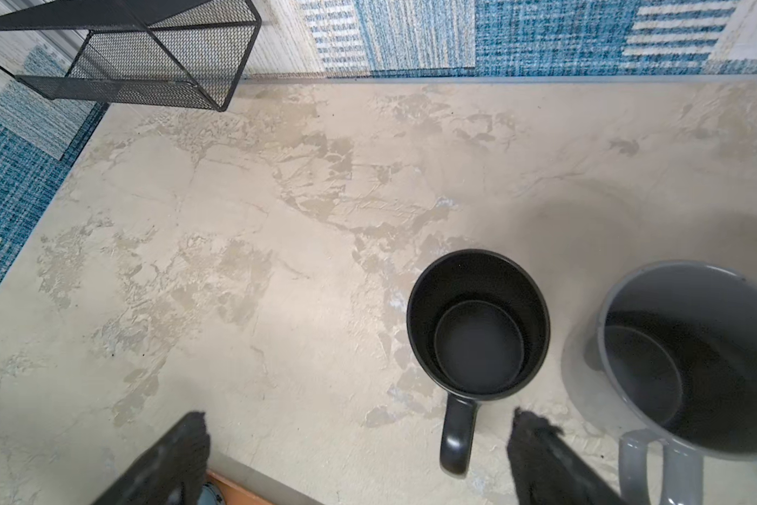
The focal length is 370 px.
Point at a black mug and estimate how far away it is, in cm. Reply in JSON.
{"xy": [478, 314], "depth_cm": 30.4}
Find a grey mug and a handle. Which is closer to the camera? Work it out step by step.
Grey mug: at (694, 368), depth ≈ 23.4 cm
Handle: at (460, 415), depth ≈ 21.0 cm
Comparison: 21.0 < 23.4
Closer to the camera: handle
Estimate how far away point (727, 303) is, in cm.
18.5
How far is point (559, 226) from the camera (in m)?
0.31
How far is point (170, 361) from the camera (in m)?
0.38
